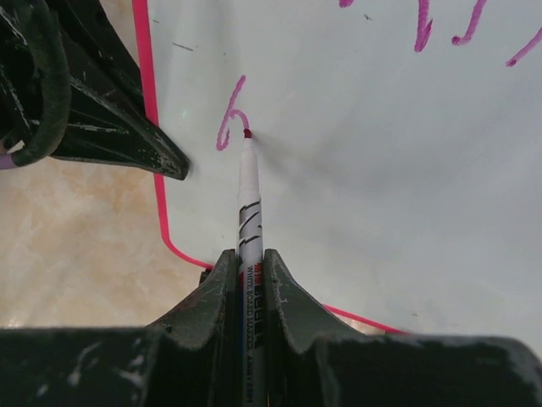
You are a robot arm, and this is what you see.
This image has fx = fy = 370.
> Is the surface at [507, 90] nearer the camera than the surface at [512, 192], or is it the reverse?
The surface at [507, 90] is the nearer one.
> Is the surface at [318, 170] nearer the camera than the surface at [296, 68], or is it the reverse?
The surface at [296, 68] is the nearer one.
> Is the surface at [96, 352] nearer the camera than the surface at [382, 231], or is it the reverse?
The surface at [96, 352] is the nearer one.
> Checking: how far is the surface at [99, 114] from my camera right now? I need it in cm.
I'd say 17.3 centimetres.
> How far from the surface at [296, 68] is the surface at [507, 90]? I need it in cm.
I get 7.4 centimetres.
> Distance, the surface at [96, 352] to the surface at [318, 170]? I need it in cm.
roughly 15.4 centimetres
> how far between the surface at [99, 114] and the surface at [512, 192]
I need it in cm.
Just about 19.0 centimetres.
